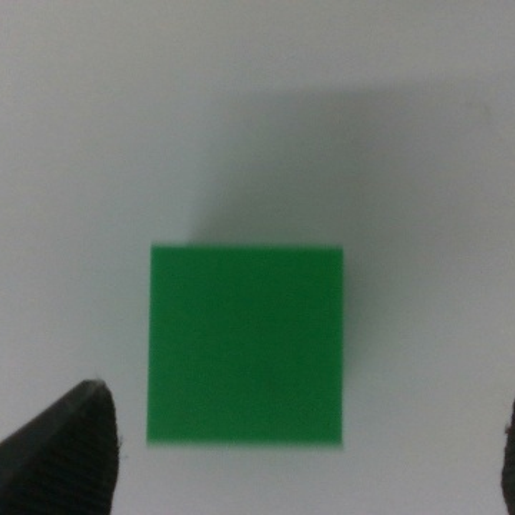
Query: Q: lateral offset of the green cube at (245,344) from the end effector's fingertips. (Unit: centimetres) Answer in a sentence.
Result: The lateral offset of the green cube at (245,344) from the gripper fingertips is 1.4cm to the left.
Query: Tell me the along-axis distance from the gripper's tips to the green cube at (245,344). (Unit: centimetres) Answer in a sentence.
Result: To be level with the green cube at (245,344), the gripper must still advance 4.7cm.
